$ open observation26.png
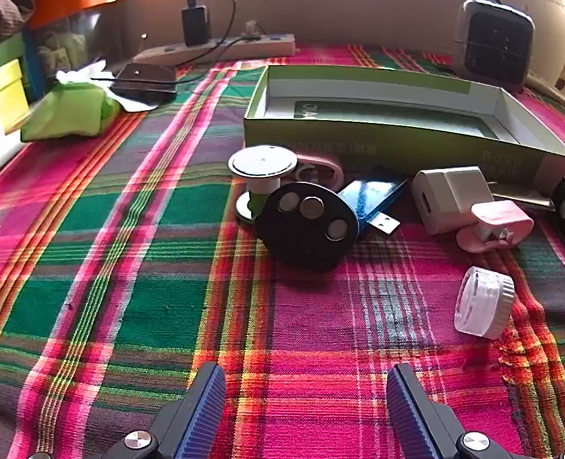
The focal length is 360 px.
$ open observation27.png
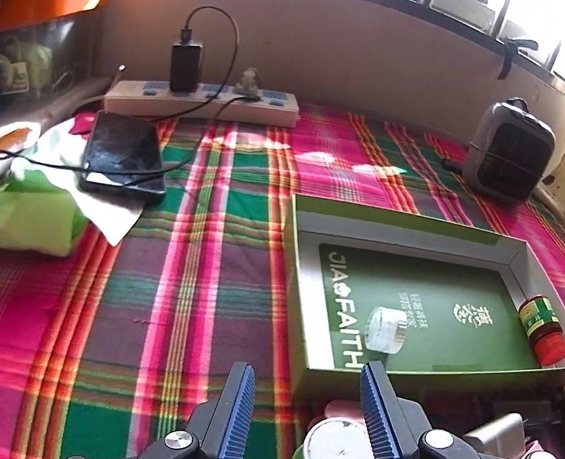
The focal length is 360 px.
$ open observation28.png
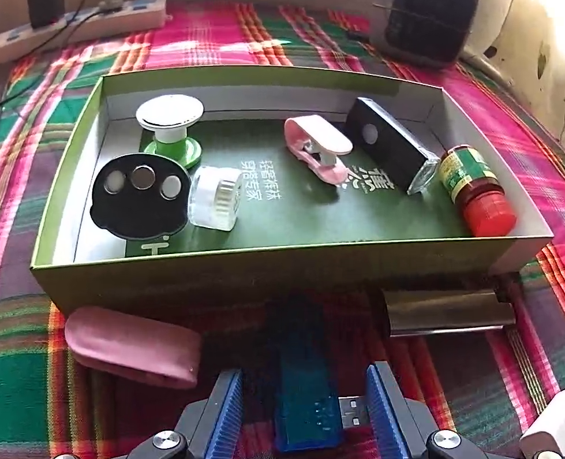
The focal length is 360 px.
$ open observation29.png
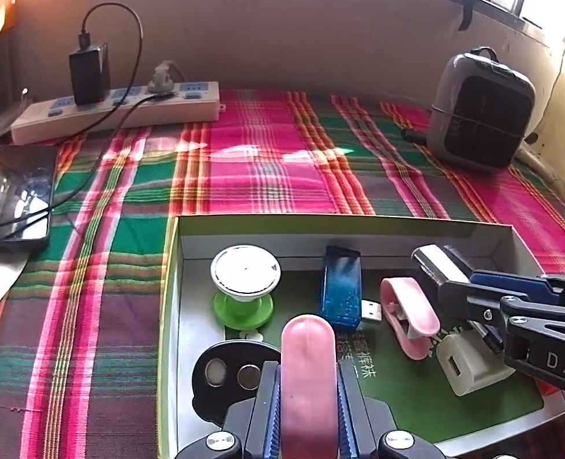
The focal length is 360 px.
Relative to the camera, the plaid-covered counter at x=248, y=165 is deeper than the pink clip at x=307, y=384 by 21.5 cm.
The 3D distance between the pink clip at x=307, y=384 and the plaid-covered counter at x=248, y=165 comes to 24.2 cm.
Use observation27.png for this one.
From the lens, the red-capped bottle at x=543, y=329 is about 22.3 cm away.
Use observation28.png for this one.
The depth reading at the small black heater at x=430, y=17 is 33.0 cm.
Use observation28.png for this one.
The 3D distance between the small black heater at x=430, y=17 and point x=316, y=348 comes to 38.6 cm.
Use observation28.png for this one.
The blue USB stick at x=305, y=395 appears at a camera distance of 11.2 cm.
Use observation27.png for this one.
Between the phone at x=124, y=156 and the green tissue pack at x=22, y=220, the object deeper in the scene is the phone.
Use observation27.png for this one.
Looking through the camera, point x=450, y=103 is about 56.7 cm away.
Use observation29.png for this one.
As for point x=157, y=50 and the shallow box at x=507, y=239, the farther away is point x=157, y=50.
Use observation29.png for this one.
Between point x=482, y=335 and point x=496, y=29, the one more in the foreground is point x=482, y=335.
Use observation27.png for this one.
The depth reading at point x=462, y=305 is 26.0 cm.
